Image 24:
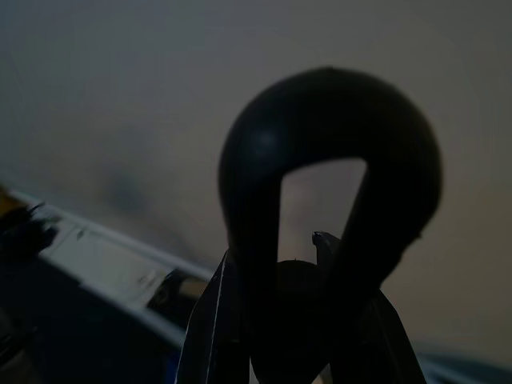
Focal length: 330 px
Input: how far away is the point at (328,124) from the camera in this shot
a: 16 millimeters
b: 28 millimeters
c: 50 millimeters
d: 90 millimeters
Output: c: 50 millimeters
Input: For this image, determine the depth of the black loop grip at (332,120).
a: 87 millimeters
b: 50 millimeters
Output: b: 50 millimeters
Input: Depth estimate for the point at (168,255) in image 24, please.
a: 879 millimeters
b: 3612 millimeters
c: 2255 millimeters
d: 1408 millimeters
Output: a: 879 millimeters
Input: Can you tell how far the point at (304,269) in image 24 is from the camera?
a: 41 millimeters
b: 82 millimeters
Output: b: 82 millimeters
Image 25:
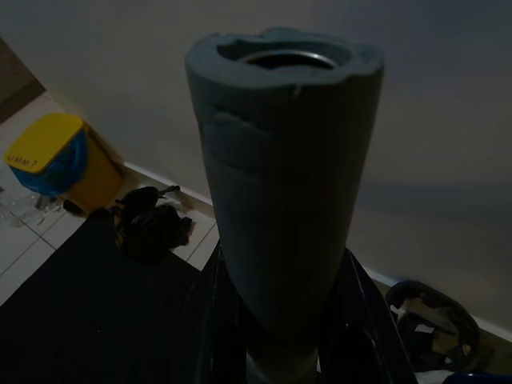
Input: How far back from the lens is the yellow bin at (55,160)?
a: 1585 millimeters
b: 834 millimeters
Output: b: 834 millimeters
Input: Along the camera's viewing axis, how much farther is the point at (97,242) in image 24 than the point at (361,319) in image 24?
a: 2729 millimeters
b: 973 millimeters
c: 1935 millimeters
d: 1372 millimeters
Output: b: 973 millimeters
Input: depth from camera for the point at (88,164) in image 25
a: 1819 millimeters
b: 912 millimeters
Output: b: 912 millimeters
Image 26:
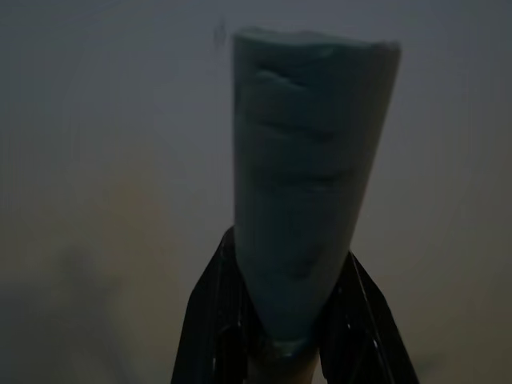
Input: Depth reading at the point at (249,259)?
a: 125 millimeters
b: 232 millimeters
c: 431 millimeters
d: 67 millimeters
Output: d: 67 millimeters
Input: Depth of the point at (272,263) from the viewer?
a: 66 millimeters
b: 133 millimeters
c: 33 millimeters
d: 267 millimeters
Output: a: 66 millimeters
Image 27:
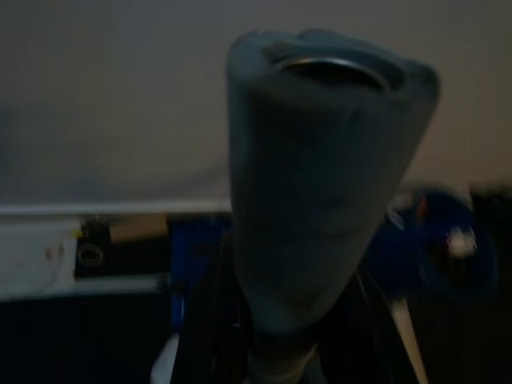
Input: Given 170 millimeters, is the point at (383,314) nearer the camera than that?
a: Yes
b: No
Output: a: Yes
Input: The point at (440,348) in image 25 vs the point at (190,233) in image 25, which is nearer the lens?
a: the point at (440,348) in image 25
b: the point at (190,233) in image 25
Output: a: the point at (440,348) in image 25
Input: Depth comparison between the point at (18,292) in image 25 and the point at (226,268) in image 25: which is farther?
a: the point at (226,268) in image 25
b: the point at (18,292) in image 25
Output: b: the point at (18,292) in image 25
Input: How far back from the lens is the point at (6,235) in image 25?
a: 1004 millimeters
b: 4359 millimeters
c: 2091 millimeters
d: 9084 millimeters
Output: a: 1004 millimeters
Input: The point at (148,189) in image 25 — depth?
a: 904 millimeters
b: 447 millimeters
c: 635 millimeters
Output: a: 904 millimeters
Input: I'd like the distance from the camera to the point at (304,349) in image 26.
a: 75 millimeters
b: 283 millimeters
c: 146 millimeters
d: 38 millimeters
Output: a: 75 millimeters
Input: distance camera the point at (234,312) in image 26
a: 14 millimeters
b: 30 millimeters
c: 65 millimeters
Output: c: 65 millimeters
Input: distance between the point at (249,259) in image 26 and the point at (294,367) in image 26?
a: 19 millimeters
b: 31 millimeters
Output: b: 31 millimeters
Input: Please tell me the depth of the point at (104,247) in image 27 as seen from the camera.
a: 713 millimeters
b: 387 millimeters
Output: a: 713 millimeters
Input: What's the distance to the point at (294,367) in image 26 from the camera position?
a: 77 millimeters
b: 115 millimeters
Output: a: 77 millimeters
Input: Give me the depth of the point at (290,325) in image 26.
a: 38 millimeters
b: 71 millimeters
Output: b: 71 millimeters
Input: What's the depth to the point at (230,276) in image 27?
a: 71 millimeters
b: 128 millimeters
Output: a: 71 millimeters
